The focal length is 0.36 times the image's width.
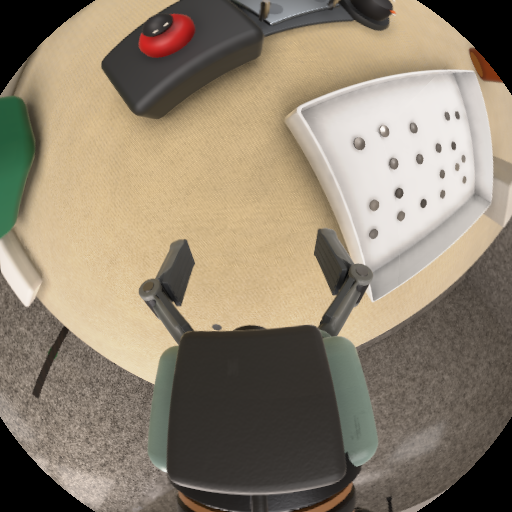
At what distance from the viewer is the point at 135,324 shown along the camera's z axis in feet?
1.38

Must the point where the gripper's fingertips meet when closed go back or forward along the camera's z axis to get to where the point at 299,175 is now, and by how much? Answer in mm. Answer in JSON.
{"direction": "forward", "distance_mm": 98}

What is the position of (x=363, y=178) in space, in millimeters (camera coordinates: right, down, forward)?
(167, -120, 231)

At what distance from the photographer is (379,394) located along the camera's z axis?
1531mm

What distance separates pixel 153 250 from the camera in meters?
0.29

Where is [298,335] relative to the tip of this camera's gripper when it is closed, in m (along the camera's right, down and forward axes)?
(0.011, 0.024, -0.102)

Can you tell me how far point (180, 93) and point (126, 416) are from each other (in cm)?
238.4

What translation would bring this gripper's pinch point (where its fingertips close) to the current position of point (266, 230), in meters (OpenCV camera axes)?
(0.019, -0.032, 0.145)

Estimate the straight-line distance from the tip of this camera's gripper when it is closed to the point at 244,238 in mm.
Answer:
153

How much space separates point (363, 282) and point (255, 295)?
28.6 cm

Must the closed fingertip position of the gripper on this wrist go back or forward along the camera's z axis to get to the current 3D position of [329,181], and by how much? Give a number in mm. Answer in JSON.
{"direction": "forward", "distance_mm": 54}

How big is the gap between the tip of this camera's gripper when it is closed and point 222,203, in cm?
14.4

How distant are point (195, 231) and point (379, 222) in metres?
0.32

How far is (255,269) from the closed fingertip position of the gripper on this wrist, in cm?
18.8

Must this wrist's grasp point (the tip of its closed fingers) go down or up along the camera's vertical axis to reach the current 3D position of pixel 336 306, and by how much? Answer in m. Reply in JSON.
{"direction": "down", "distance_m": 0.031}

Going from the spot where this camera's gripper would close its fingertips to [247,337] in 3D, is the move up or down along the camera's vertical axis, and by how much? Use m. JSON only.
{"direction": "down", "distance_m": 0.024}

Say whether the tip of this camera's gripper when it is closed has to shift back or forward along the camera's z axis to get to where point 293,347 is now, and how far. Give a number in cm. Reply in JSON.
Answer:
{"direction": "back", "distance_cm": 10.4}

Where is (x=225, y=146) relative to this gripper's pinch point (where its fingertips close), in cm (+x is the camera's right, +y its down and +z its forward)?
(-3.8, -13.7, 7.3)

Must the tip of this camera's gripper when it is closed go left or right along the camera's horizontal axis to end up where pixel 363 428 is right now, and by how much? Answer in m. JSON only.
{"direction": "right", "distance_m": 0.032}

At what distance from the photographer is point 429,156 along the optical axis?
0.636 feet
